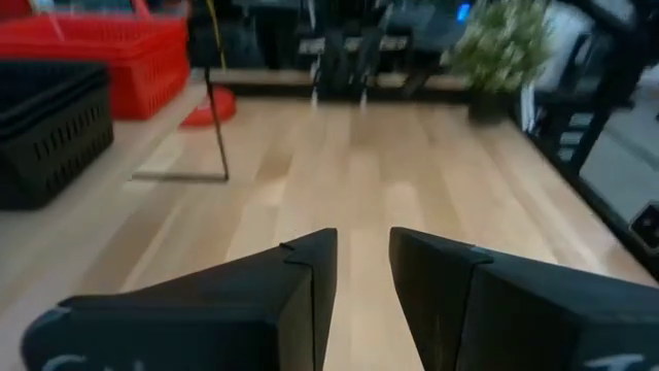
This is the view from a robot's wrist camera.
- tool-frame move to the black basket at [56, 119]: 18.3 centimetres to the left / 2.6 centimetres up / 11.1 centimetres forward
- the red basket at [138, 45] left/right of gripper: left
- Wrist image vertical direction from the tool axis for the red basket at [138, 45]: up
- the red basket at [138, 45] forward separation from fingertips along the gripper's pointing direction: 20.7 centimetres
